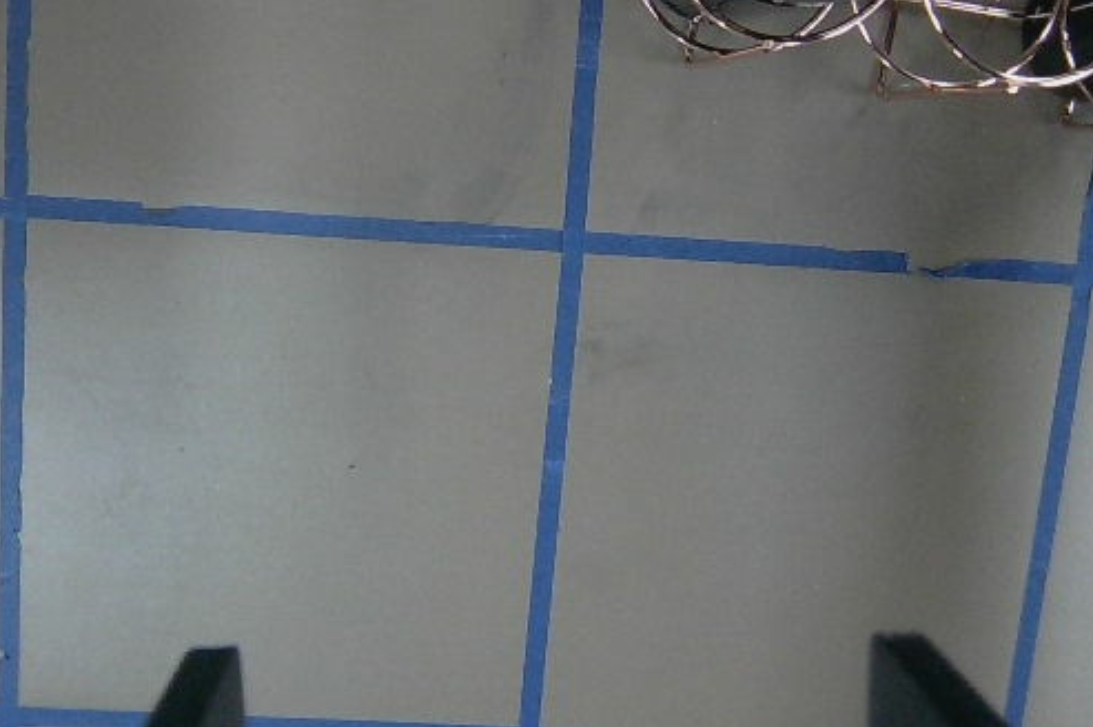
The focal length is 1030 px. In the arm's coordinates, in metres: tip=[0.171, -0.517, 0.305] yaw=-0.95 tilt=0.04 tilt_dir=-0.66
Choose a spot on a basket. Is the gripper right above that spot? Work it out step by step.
Basket: at (969, 38)
Where the gripper would land: (477, 358)
Error right in the image ~ 0.220 m
Error up in the image ~ 0.139 m
Image right, in the arm's axes = (cos(yaw), sin(yaw)) = (cos(-0.95), sin(-0.95)) = (0.582, -0.813)
Image up, in the arm's axes = (-sin(yaw), cos(yaw)) = (0.813, 0.582)
Move = error right * image right + error up * image up = 0.220 * (0.582, -0.813) + 0.139 * (0.813, 0.582) = (0.241, -0.098) m
New position = tip + move = (0.171, -0.517) + (0.241, -0.098) = (0.412, -0.615) m
Distance to move = sqrt(0.241**2 + (-0.098)**2) = 0.260 m
Lined up (within 0.02 m)? 0.260 >= 0.02, so no
